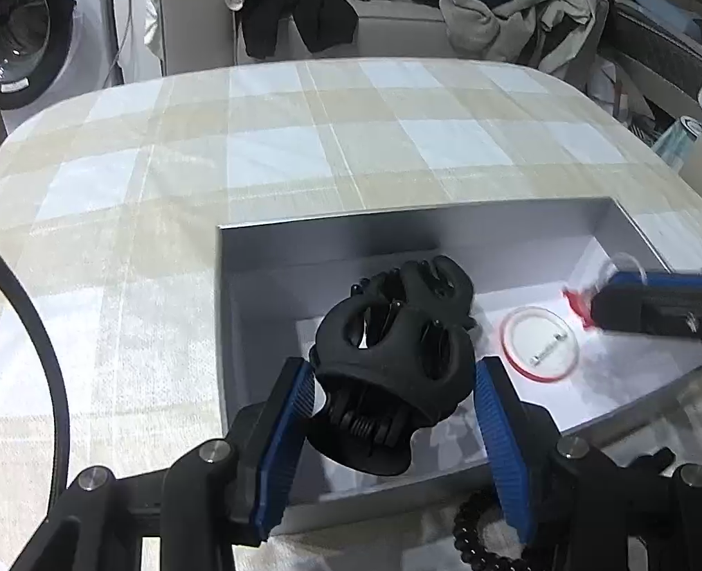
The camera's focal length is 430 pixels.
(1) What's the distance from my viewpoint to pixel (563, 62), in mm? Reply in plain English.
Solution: Pixel (563, 62) appears at a camera distance of 1090 mm.
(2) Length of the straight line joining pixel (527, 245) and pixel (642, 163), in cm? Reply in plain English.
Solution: In the real scene, pixel (527, 245) and pixel (642, 163) are separated by 28 cm, point to point.
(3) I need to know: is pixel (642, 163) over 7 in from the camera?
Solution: Yep.
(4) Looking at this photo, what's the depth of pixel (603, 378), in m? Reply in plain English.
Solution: From the viewpoint of this photo, pixel (603, 378) is 0.19 m away.
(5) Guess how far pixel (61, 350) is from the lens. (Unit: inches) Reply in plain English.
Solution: The z-distance from the camera to pixel (61, 350) is 7 in.
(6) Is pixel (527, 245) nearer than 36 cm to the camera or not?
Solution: Yep.
